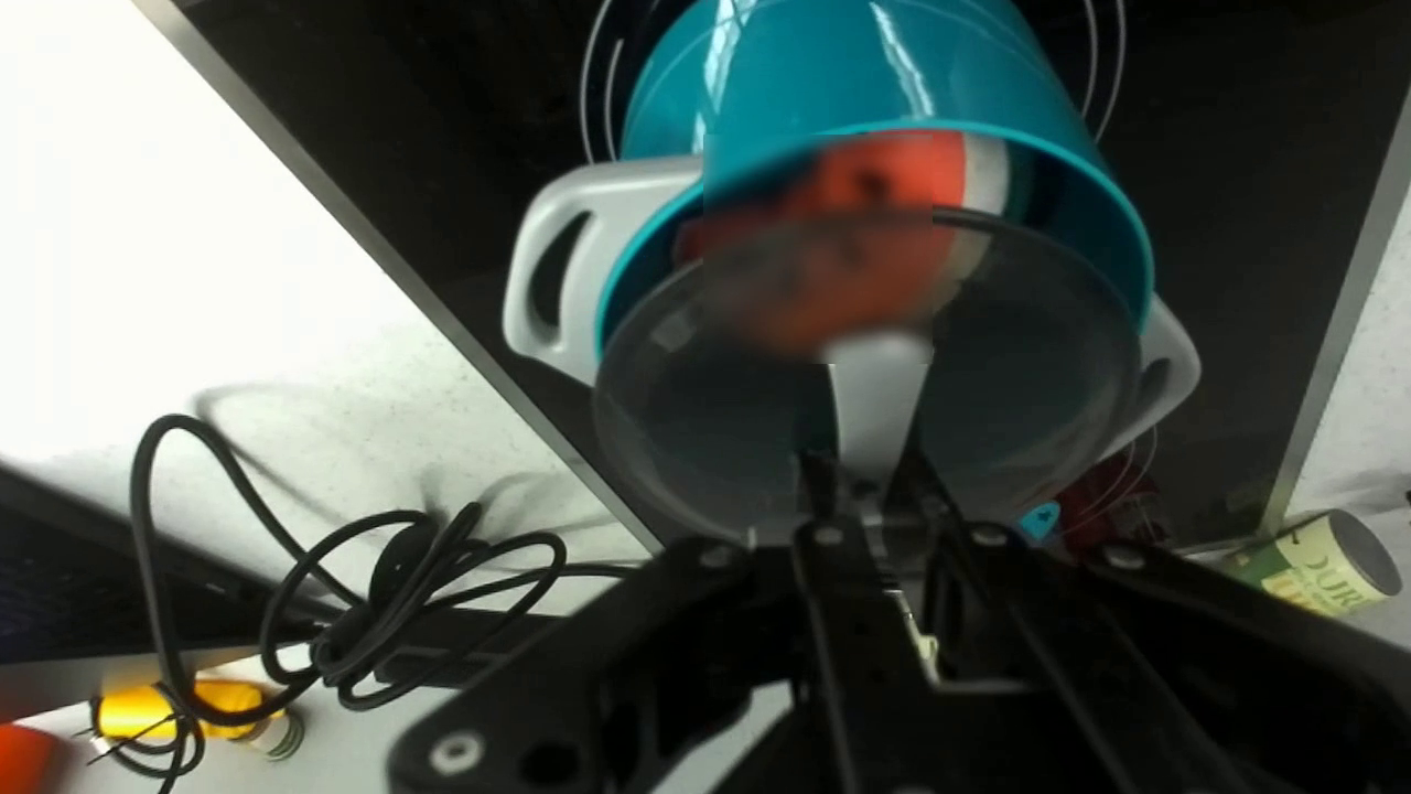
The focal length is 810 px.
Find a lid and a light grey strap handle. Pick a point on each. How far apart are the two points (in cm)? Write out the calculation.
Lid: pixel (889, 326), depth ≈ 14.6 cm
Light grey strap handle: pixel (614, 191), depth ≈ 13.6 cm
Difference across the image ≈ 5.3 cm
Depth difference = 14.6 - 13.6 = 1.0 cm
Straight-line distance = √(difference across the image² + depth difference²) = √(5.3² + 1.0²) = 5.4 cm
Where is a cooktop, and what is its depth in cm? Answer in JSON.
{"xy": [409, 95], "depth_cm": 22.1}
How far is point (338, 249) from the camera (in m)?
0.269
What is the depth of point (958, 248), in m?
0.135
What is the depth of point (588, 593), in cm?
48.6
